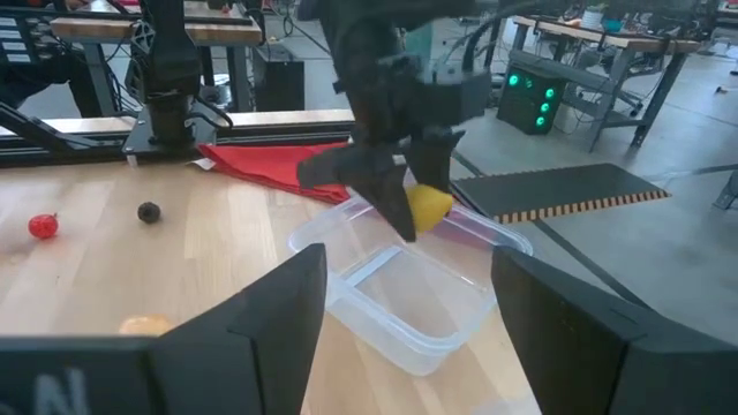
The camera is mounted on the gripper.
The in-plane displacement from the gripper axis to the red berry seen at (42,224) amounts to 35.3 centimeters left and 10.0 centimeters down.
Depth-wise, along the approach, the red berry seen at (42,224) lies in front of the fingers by 25.7 centimeters.
